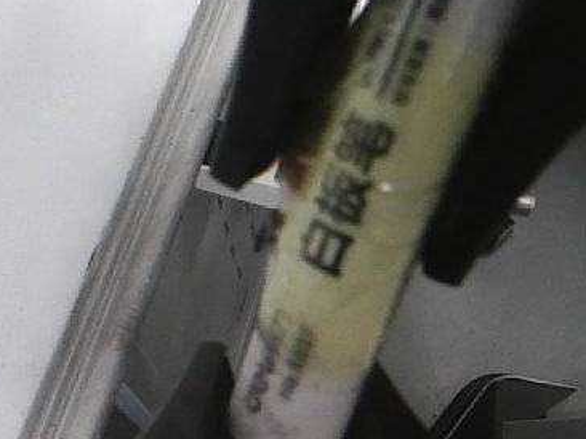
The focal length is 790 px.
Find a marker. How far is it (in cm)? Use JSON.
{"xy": [428, 42], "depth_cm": 6.9}
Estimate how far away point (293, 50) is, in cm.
7.2
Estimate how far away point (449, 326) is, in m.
1.094
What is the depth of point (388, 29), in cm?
6.9
